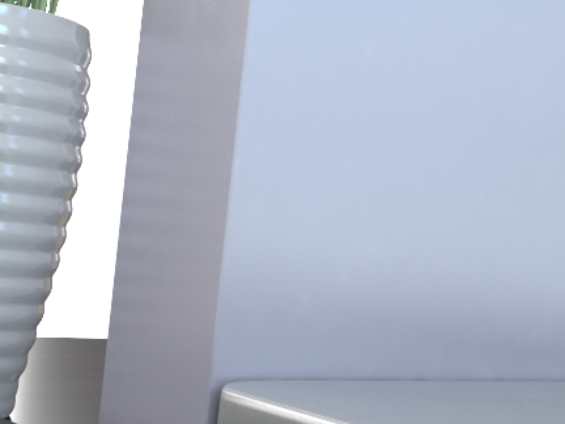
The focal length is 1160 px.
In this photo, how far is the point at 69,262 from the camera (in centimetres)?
714

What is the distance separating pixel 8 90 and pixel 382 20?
0.70 feet

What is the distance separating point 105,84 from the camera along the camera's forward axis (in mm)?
7016

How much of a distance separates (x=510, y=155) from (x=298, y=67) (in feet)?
0.61

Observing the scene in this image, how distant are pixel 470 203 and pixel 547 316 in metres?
0.11

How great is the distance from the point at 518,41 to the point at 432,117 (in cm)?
9

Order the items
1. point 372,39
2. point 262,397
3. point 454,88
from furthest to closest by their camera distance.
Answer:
point 454,88 → point 372,39 → point 262,397

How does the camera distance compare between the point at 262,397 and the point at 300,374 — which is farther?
the point at 300,374

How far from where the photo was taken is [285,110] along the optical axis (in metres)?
0.62

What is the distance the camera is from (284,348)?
0.63 m

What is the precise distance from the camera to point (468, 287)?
724 mm

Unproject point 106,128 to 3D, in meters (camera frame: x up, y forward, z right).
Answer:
(0.50, 6.96, -1.06)

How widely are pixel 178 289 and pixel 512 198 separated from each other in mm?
241

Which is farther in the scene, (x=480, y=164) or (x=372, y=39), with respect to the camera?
(x=480, y=164)

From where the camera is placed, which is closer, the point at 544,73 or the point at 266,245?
the point at 266,245

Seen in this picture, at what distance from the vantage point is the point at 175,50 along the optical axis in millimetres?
642

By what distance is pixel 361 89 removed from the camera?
653 mm

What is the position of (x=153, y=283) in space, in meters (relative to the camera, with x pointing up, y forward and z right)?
(-0.04, 0.64, -0.07)

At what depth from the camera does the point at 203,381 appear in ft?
1.96

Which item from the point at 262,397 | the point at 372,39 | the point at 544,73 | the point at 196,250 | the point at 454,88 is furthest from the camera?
the point at 544,73

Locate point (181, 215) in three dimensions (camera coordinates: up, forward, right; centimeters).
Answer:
(0, 62, -5)

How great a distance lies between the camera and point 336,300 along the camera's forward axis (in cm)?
65

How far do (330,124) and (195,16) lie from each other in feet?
0.31
